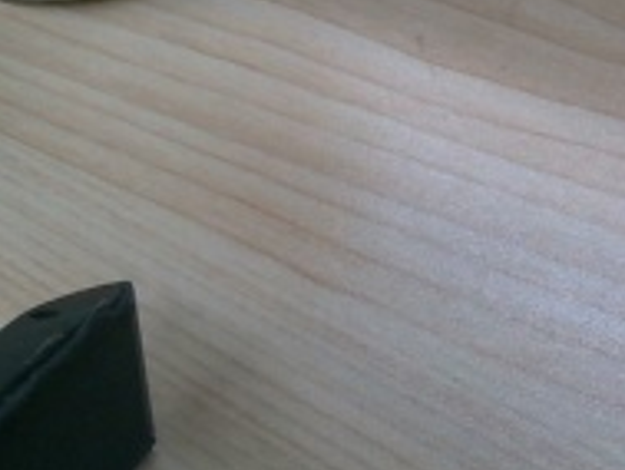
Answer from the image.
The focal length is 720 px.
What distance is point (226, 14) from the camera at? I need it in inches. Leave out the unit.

5.2

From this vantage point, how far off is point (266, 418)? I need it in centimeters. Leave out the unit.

9.7

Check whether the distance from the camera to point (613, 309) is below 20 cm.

yes

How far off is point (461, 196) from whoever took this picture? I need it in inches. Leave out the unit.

4.3

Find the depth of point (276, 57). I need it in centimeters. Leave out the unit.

12.7

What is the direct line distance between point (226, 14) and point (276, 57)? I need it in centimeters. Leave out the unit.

1.4

